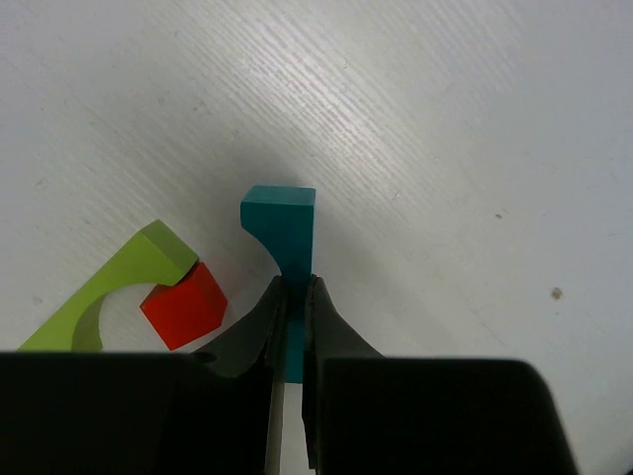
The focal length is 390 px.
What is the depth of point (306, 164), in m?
0.17
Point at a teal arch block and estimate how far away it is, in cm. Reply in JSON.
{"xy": [282, 223], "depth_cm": 13.2}
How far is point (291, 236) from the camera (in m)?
0.13
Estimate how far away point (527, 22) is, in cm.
16.8
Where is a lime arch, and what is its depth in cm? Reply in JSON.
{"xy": [107, 288], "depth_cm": 15.6}
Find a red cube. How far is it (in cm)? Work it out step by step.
Location: (185, 304)
Opposite edges: (152, 327), (221, 288)
Span in the image = √((221 - 152)² + (327 - 288)²) = 79 px
Real span ≈ 3.4 cm
Depth = focal length · real span / span in the image = 390 · 3.4 / 79 = 16.8 cm
